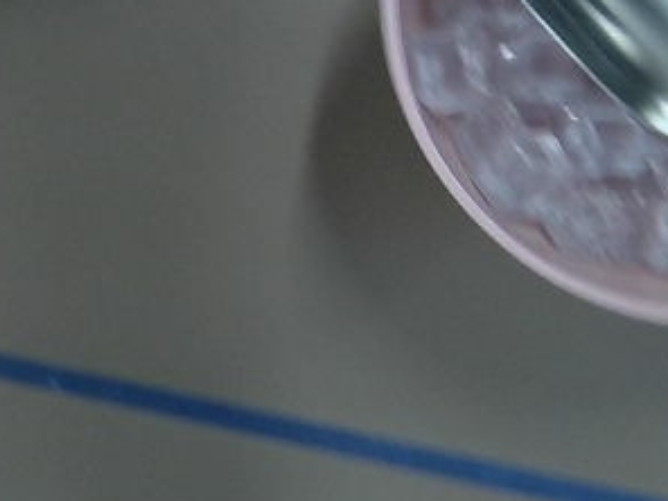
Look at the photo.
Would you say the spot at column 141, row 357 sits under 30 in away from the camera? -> Yes.
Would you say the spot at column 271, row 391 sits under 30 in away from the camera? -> Yes.
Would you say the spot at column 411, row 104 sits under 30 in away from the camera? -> Yes.
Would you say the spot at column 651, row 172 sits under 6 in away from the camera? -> No.
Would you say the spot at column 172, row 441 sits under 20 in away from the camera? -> Yes.
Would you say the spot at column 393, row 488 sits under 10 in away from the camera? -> No.
